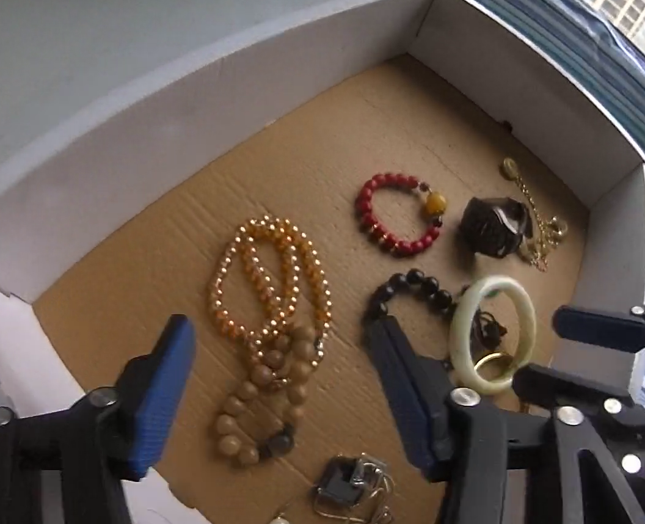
### Which is further off, the spot at pixel (353,204) or the white box @ (138,109)?
spot at pixel (353,204)

### Tell which is farther away: the spot at pixel (60,362) or the spot at pixel (348,30).
spot at pixel (348,30)

### What's the camera depth reading for the white ledge @ (70,24)? Give it in centimetres. Just the number.
29.5

### distance camera the dark watch @ (492,225)
Give it in centimetres. Just the number.
25.3

### Depth estimate for the spot at pixel (371,433), please. Give it in centimetres. Just the number.
20.3

### Tell me: the spot at pixel (228,426) or the spot at pixel (462,96), which is nearer the camera?
spot at pixel (228,426)

### How far apart are the white box @ (138,109) and the white ledge @ (70,24) in real space, point to point? Give it in centimetres. Just the number.
31.5

### Find the distance between the spot at pixel (35,258) and the camera. Give it in centimetres. Just the number.
15.9

